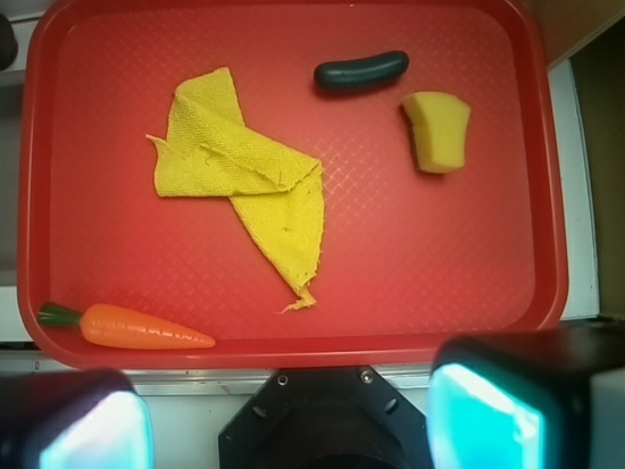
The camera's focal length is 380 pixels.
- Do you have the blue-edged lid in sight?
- no
- Camera-to-surface at (199,320) range?
- It's 26.9 cm away.
- Locate the sponge with one point.
- (441,130)
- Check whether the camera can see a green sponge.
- no
